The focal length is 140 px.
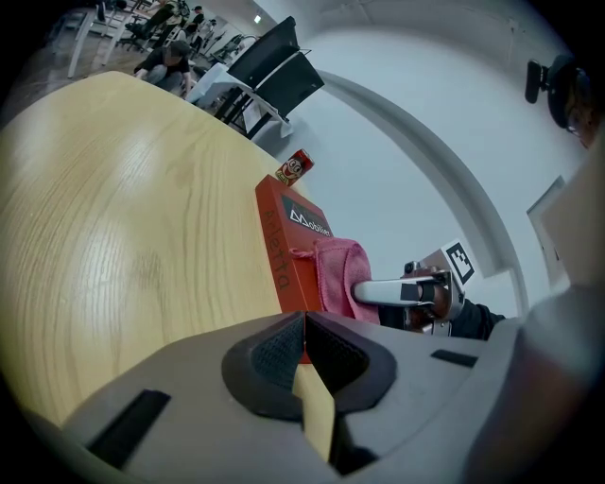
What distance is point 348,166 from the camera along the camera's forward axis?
97.3 centimetres

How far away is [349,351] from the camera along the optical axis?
6.1 cm

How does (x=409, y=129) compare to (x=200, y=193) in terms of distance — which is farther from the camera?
(x=409, y=129)

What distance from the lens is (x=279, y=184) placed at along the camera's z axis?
0.747 ft

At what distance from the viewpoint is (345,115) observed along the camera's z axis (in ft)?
3.399

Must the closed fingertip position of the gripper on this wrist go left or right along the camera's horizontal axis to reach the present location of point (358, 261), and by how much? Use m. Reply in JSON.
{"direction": "right", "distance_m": 0.059}

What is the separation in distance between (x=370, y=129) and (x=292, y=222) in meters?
1.224

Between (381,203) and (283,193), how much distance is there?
810mm

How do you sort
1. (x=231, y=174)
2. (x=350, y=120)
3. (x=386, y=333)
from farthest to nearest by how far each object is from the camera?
(x=350, y=120) > (x=231, y=174) > (x=386, y=333)

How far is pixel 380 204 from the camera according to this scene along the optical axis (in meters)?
0.826

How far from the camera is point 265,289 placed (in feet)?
0.487

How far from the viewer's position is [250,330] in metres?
0.073

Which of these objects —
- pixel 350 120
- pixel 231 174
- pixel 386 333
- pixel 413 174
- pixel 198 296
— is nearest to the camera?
pixel 386 333

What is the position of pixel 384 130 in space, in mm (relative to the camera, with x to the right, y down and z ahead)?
(609, -825, 840)

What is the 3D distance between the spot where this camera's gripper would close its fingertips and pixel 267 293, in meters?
0.061

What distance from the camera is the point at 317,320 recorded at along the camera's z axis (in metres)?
0.089

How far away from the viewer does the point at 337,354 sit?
0.226 ft

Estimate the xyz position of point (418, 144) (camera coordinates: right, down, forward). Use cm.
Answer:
(77.8, -65.1, 70.5)

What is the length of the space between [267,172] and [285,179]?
0.047 metres

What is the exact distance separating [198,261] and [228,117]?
6.633 feet

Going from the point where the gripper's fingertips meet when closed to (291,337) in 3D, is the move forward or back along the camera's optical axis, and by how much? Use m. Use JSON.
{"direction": "back", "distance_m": 0.025}

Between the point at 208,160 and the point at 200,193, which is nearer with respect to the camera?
the point at 200,193

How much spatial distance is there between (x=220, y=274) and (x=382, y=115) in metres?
1.455

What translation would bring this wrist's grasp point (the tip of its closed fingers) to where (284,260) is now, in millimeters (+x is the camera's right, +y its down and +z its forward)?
(-30, -30, 52)

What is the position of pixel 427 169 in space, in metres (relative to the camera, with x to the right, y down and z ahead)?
(0.776, -0.440, 0.673)

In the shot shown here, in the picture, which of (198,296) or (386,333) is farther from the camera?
(198,296)

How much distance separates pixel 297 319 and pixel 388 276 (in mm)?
840
